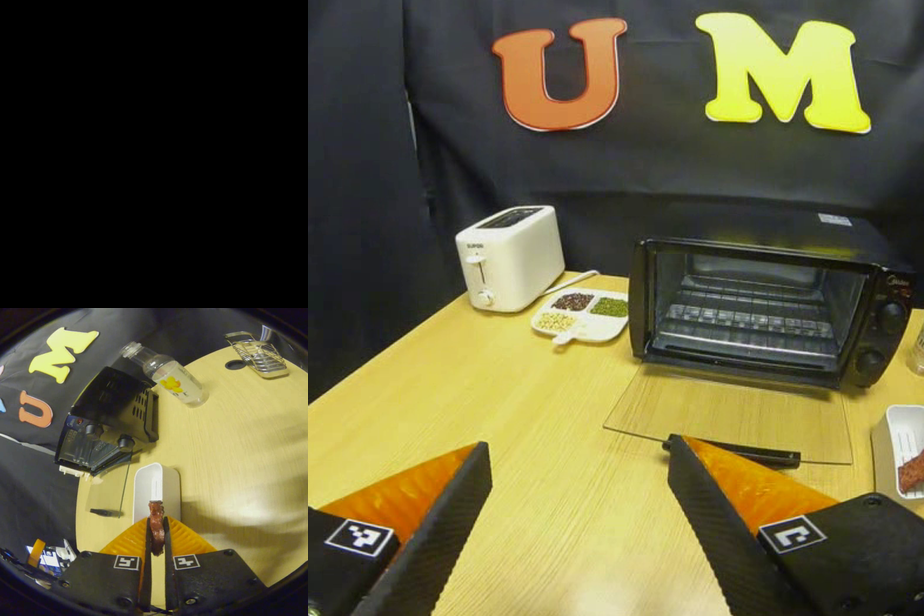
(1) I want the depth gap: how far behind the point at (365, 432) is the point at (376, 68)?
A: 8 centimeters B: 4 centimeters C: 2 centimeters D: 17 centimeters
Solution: D: 17 centimeters
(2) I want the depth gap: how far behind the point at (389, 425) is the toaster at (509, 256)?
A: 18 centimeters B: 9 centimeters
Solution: A: 18 centimeters
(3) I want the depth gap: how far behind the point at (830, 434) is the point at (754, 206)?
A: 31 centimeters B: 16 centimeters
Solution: A: 31 centimeters
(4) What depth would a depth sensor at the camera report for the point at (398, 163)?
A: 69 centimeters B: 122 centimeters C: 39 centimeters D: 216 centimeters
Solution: A: 69 centimeters
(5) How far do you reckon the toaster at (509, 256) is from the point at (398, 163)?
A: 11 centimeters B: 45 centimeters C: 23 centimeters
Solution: B: 45 centimeters
